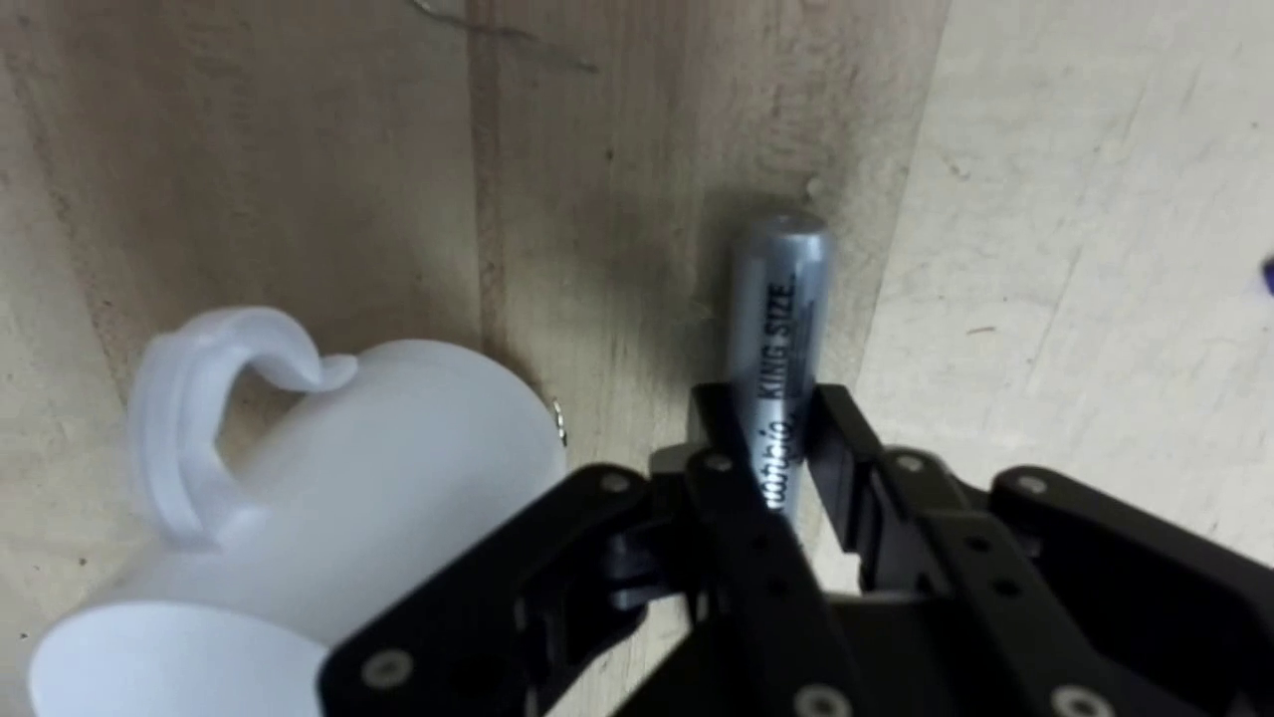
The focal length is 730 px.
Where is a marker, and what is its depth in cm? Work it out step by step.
Location: (780, 319)
Opposite edges: (726, 357), (814, 367)
Apparent size = sqrt((814 - 726)**2 + (367 - 357)**2) = 89 px
Physical size ~ 1.9 cm
Depth = focal length * physical size / apparent size = 730 * 1.9 / 89 = 15.6 cm
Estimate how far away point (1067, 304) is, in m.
0.17
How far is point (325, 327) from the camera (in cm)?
17.5
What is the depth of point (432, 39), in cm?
14.4
